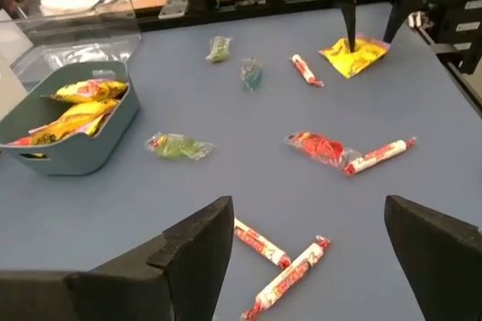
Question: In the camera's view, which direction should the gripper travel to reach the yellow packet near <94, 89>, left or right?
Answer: left

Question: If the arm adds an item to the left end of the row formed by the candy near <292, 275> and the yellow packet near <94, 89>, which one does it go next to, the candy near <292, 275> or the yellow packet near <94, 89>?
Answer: the yellow packet

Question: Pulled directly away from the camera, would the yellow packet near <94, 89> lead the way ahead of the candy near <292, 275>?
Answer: yes

